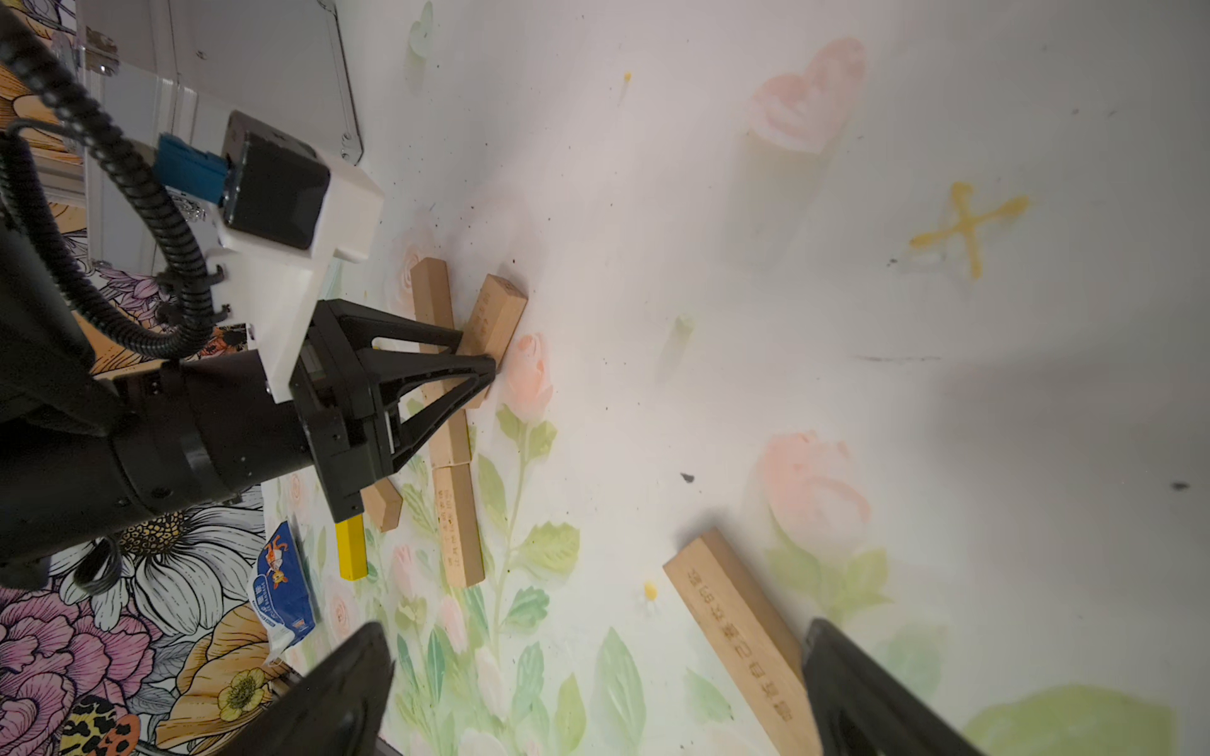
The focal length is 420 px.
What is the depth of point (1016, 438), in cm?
12.1
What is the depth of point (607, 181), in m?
0.209
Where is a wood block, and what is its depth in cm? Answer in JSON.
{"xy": [380, 497], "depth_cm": 35.8}
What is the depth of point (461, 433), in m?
0.289
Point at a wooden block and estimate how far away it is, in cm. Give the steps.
Pixel: (750, 636)
Edge pixels: (724, 667), (788, 627)
Span in pixels = √((788 − 724)² + (667 − 627)²) = 75 px
Actual span ≈ 2.8 cm
Depth = focal length × actual span / span in pixels = 420 × 2.8 / 75 = 15.7 cm
